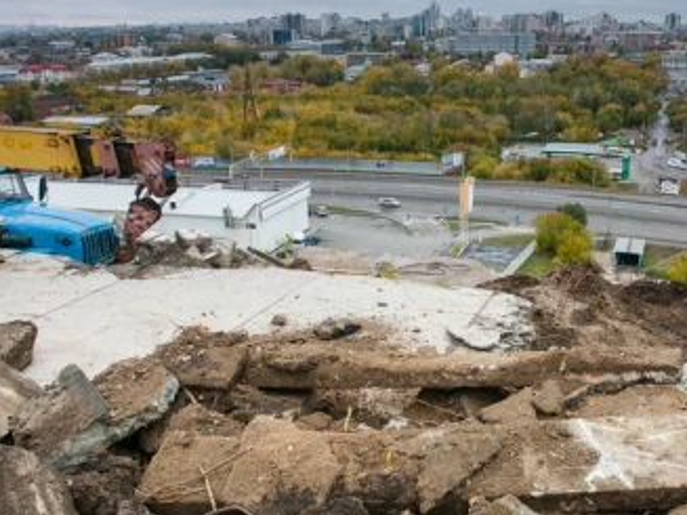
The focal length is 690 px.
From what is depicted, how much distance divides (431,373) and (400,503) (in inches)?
51.7

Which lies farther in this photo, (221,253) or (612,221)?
(612,221)

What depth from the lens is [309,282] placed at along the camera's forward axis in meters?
7.02

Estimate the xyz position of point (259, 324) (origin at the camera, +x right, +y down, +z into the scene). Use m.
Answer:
(-0.71, 0.59, 6.19)

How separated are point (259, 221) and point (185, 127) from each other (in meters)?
31.2

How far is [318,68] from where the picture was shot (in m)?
74.5

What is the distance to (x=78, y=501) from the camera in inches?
141

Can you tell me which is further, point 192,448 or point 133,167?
point 133,167

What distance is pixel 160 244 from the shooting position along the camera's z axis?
28.0ft

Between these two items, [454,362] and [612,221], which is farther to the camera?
[612,221]

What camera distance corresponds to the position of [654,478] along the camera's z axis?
296 centimetres

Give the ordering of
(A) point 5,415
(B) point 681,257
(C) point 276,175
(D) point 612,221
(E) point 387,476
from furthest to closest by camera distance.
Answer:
(C) point 276,175 → (D) point 612,221 → (B) point 681,257 → (A) point 5,415 → (E) point 387,476

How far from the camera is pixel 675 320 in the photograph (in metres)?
7.04

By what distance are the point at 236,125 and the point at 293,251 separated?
107 feet

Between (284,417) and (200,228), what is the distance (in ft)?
48.2

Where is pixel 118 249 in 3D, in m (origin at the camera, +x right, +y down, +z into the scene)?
(-2.85, -0.10, 9.51)

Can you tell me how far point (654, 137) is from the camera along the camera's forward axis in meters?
56.1

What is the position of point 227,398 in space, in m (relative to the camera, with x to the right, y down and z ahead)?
(-0.76, 0.95, 4.82)

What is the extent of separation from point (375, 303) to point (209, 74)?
77.4m

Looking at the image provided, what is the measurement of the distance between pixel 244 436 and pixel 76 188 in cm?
1925

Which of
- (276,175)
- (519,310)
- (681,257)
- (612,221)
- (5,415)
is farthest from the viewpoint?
(276,175)

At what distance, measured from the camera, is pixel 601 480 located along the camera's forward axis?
302 centimetres

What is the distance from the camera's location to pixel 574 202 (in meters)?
29.9
